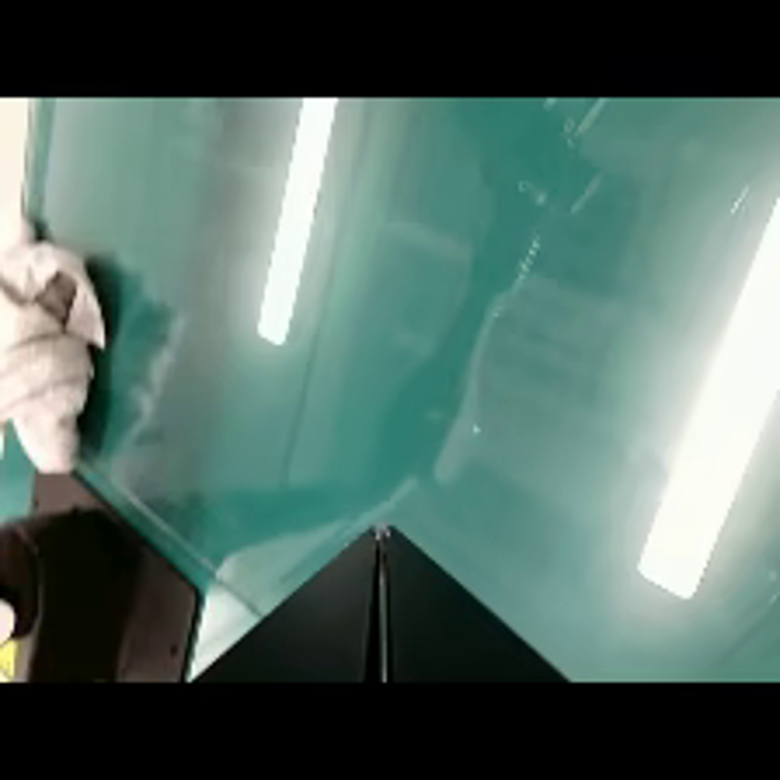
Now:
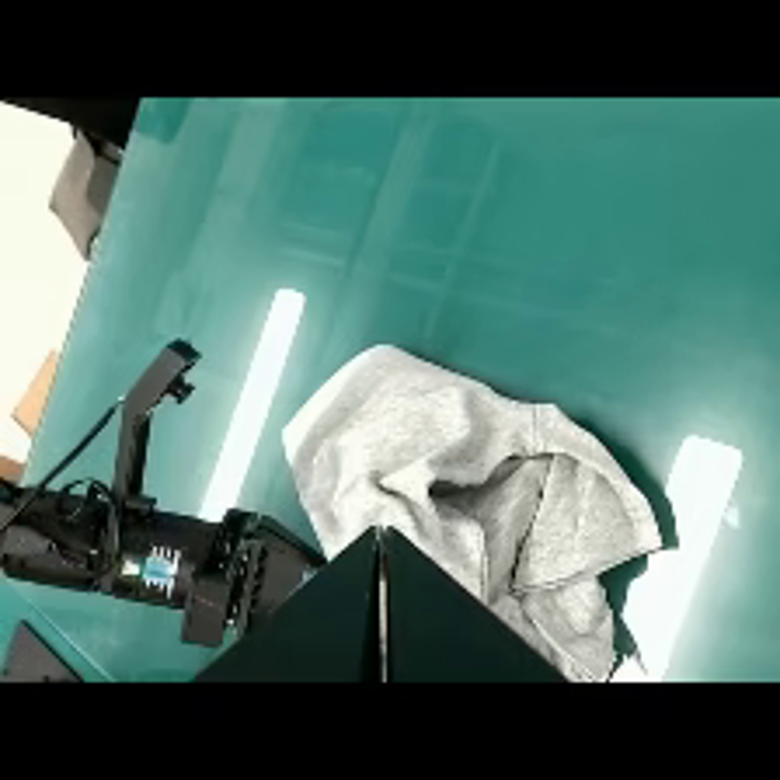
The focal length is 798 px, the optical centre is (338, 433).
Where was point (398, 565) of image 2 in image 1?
on the gripper
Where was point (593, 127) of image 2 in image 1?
out of view
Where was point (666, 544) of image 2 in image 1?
out of view
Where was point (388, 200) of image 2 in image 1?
out of view
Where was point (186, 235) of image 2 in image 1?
out of view
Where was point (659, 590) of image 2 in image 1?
out of view
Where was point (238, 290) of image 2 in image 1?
out of view
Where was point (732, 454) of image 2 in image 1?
out of view
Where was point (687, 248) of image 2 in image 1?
out of view
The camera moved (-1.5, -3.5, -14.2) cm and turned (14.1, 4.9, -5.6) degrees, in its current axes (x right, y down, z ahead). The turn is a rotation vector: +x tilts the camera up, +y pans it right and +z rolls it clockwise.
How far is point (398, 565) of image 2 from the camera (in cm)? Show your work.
In image 1: it moves with the camera, so can't triangulate
Estimated depth ~ 14.6 cm
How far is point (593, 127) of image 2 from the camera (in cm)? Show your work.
In image 1: out of view, so can't triangulate
Estimated depth ~ 51.4 cm
